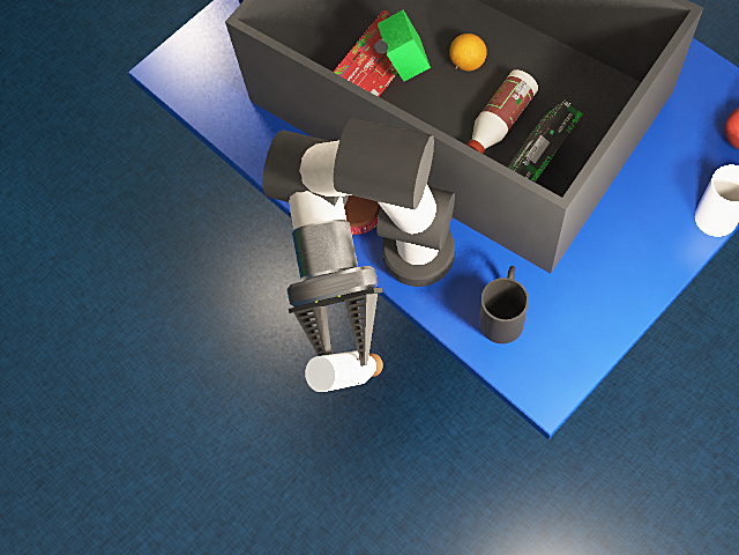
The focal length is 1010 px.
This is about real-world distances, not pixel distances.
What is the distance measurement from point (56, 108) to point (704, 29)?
5.919ft

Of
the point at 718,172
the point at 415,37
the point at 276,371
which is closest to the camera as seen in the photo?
the point at 718,172

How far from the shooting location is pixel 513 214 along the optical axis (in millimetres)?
1492

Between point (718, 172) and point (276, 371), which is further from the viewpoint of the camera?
point (276, 371)

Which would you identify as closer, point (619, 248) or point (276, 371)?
point (619, 248)

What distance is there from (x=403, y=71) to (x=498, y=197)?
306 millimetres

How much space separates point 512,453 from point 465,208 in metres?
0.934

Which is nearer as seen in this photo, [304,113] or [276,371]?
[304,113]

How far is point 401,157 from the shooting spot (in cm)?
110.6

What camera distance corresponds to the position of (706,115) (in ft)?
5.504

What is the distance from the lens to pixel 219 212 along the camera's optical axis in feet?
8.659

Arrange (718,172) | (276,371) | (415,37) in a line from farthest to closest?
(276,371) → (415,37) → (718,172)

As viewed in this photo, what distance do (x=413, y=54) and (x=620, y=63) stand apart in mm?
360

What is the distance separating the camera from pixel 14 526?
7.699ft

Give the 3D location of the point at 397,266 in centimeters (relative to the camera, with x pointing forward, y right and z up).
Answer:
(156.9, 4.4, 1.7)

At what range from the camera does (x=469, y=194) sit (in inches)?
60.14

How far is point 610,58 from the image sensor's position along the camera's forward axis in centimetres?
170.6

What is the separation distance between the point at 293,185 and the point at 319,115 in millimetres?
410

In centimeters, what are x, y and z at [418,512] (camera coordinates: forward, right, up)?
(229.5, 11.2, -53.5)

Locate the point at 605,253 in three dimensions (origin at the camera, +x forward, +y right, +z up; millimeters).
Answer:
(1591, 373, 37)

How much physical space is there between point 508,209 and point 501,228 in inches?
2.79

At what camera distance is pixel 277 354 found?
8.106ft

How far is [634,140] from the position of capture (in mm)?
1607
